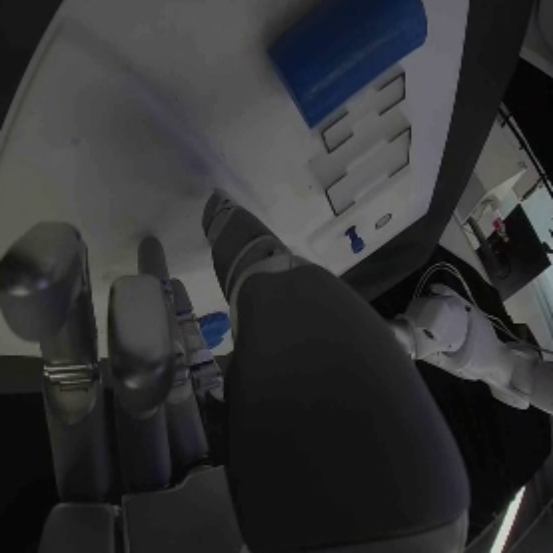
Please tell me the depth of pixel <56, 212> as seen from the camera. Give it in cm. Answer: Maybe 8.4 centimeters.
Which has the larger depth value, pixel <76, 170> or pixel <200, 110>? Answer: Pixel <200, 110> sits farther back.
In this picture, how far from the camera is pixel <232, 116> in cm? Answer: The depth is 11.5 centimeters.
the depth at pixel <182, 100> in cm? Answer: Maybe 9.7 centimeters.
